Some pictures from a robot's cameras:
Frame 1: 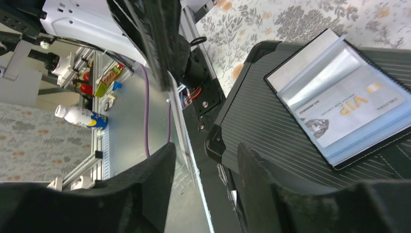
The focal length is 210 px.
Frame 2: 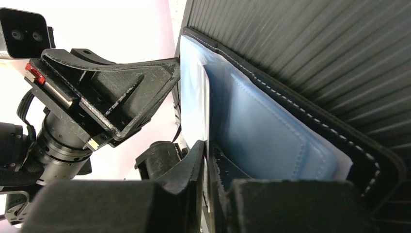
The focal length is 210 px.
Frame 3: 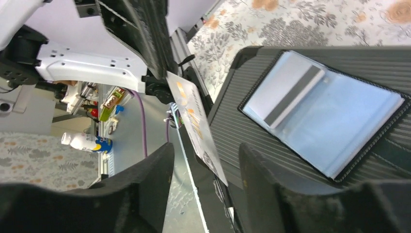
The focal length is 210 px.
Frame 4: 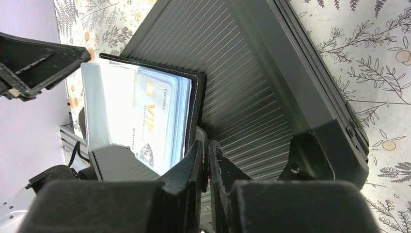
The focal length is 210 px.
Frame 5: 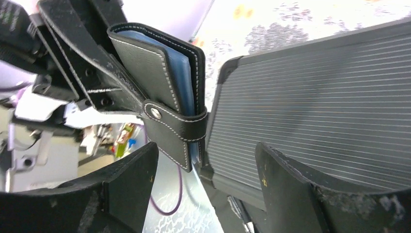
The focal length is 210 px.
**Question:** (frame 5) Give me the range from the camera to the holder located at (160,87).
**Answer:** 13.0 cm.

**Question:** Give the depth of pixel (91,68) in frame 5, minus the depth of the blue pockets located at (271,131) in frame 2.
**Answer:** 8.4 cm.

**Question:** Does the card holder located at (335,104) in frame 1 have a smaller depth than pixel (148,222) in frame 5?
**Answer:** Yes.

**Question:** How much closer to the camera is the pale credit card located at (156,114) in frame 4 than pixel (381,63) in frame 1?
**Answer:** 3.8 cm.

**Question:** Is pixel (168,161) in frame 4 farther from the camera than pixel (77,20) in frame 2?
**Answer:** No.

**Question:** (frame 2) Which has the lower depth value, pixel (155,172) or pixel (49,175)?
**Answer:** Pixel (49,175).

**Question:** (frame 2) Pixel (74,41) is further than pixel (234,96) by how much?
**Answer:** 40.8 cm.

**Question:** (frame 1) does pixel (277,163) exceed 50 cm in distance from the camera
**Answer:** No.

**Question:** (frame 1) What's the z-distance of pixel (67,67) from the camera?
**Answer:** 118.5 cm.

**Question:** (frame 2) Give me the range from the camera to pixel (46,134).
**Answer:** 20.4 cm.

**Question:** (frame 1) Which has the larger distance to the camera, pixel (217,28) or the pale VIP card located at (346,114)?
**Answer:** Pixel (217,28).

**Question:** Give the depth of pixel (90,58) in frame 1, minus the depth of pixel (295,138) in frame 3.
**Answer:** 92.5 cm.

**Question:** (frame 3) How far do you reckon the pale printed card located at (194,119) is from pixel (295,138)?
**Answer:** 14.0 cm.

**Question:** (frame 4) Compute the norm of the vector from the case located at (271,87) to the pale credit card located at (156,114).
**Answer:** 10.5 cm.

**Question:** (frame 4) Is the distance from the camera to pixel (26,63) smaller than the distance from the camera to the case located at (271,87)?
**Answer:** No.

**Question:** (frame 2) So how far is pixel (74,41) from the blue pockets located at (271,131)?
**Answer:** 61.2 cm.

